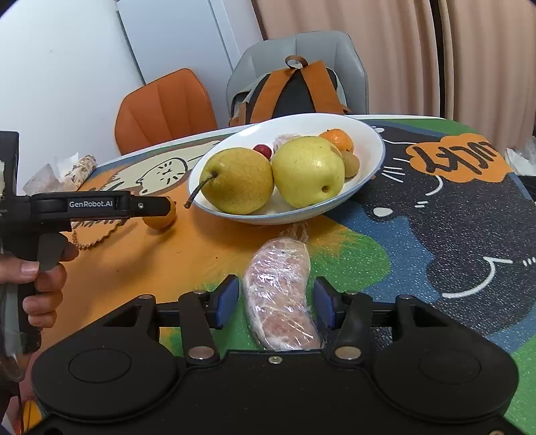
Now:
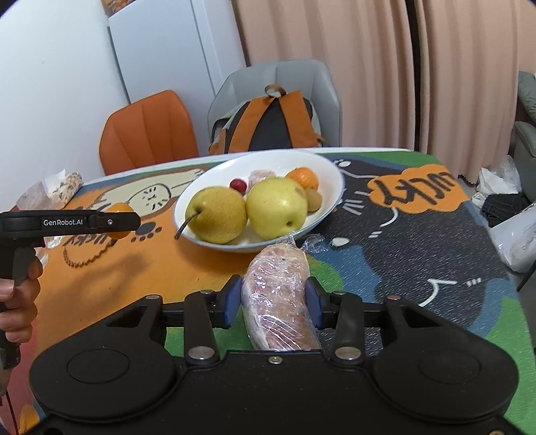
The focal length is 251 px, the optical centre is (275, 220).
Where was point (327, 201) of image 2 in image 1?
[365, 167]
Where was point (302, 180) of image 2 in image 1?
[335, 142]
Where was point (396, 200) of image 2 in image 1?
[439, 168]
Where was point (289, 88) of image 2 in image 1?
[311, 59]
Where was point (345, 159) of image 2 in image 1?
[378, 125]
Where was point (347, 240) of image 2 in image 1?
[391, 210]
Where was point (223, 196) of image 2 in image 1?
[244, 157]
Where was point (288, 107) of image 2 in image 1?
[311, 77]
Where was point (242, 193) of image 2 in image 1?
[267, 157]
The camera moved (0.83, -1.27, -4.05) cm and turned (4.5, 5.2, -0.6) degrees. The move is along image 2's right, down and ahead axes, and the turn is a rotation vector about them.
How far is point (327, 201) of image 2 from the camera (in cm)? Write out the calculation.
Match in image 1: (365, 167)
Lens distortion: too large to triangulate
Depth: about 27.0 cm
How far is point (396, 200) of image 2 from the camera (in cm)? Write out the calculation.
Match in image 1: (439, 168)
Lens distortion: too large to triangulate
Depth: about 29.6 cm
